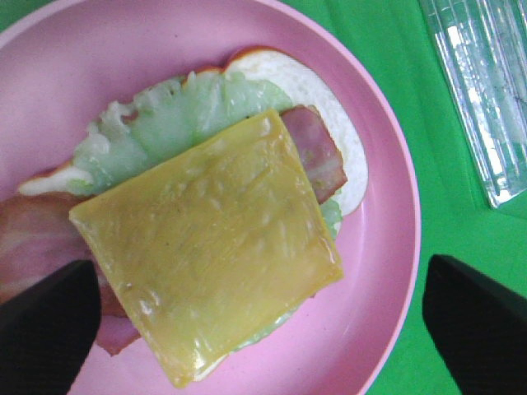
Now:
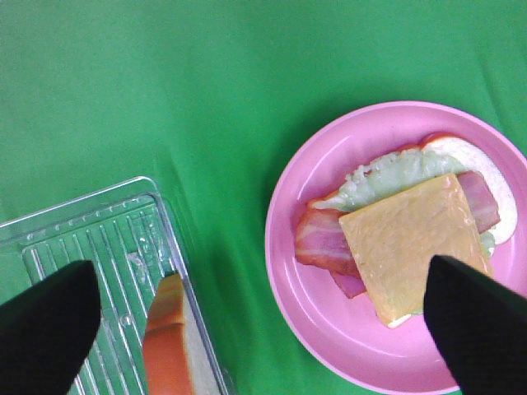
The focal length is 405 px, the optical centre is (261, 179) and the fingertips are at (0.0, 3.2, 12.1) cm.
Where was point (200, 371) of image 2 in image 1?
out of view
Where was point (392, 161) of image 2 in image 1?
[173, 93]
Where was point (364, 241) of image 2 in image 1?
[128, 247]
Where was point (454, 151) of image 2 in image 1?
[274, 73]
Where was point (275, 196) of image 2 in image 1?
out of view
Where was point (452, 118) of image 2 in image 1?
[270, 20]
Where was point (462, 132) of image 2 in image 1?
[286, 43]
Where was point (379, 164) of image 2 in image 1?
[149, 99]
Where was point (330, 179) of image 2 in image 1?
[65, 133]
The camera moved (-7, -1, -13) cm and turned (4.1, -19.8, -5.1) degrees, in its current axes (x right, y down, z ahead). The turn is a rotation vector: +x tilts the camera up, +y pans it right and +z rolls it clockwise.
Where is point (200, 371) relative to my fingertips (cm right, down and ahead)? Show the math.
Match in image 1: out of view, so can't triangulate
Depth ≈ 22.3 cm
Right of the camera = (x - centre x) × depth / focal length = (200 - 261) × 22.3 / 405 = -3.4 cm
Down from the camera = (y - centre y) × depth / focal length = (371 - 179) × 22.3 / 405 = 10.6 cm
Offset = (right, down, depth) - fingertips = (-3.4, 10.6, 22.3) - (0.0, 3.2, 12.1) = (-3.4, 7.4, 10.2) cm
Would closing now pinch that exact spot? no
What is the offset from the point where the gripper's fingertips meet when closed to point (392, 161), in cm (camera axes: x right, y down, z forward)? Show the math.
Match in image 1: (173, 93)
Lens distortion: small
Without the rotation = (173, 93) rotated by (-4.1, 19.8, 5.1) degrees = (321, 123)
Disparity in x = 321 - 392 = -71 px
Pixels from centre = 321 - 261 = 60 px
Depth = (focal length × move right - pixels from centre × move ahead) / disparity = (405 × (-7) - 60 × (-13)) / (-71) = (-2835 - (-780)) / (-71) = -2055 / (-71) = 28.9 cm
Right of the camera = (x - centre x) × depth / focal length = (392 - 261) × 28.9 / 405 = 9.3 cm
Down from the camera = (y - centre y) × depth / focal length = (161 - 179) × 28.9 / 405 = -1.3 cm
Offset = (right, down, depth) - fingertips = (9.3, -1.3, 28.9) - (0.0, 3.2, 12.1) = (9.3, -4.5, 16.8) cm
Would closing now pinch that exact spot? no
